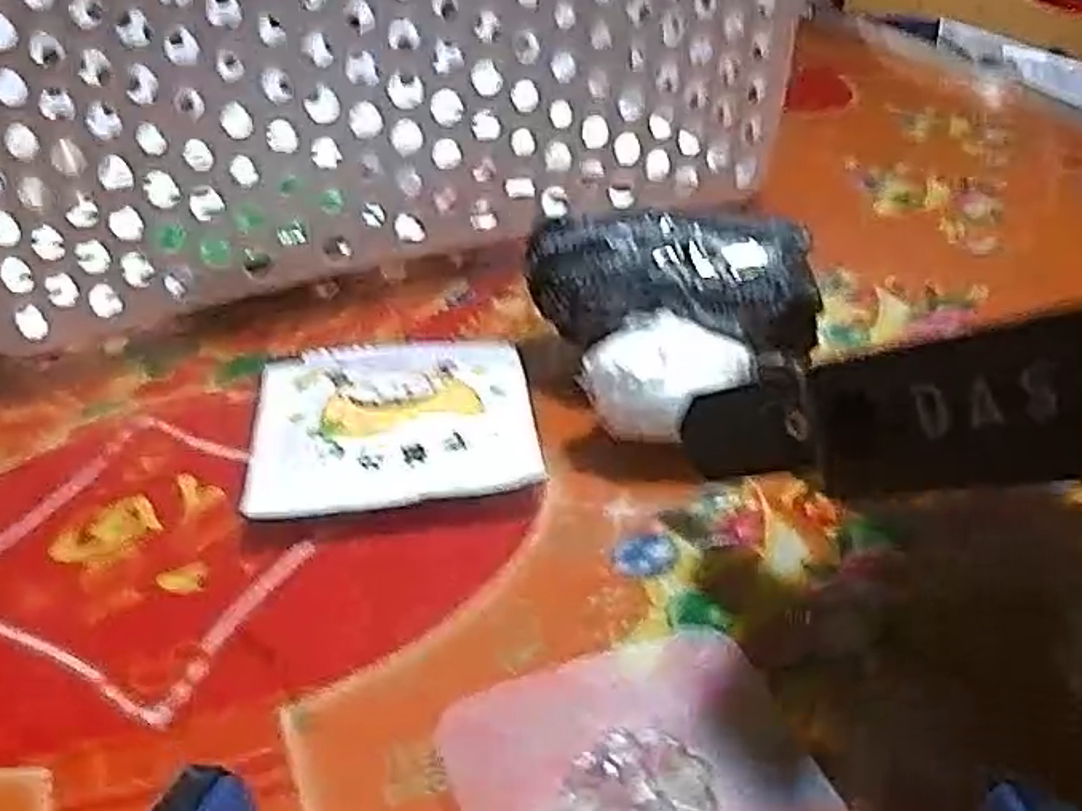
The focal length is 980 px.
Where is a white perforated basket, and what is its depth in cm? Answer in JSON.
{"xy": [353, 88], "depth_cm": 23.9}
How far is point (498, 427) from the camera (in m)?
0.22
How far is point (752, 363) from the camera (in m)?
0.22
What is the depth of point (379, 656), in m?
0.18
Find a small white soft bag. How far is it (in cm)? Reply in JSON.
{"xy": [653, 367], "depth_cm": 21.4}
